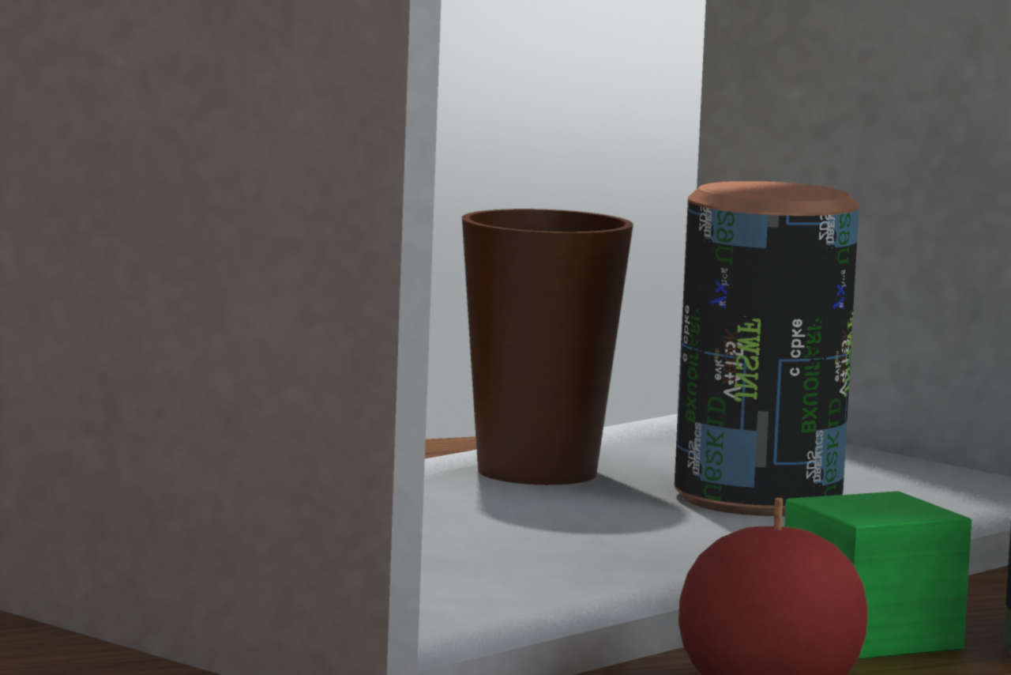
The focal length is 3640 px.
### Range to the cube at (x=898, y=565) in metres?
1.24m

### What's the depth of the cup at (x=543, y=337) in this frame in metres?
1.42m

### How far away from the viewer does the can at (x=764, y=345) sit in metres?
1.38m

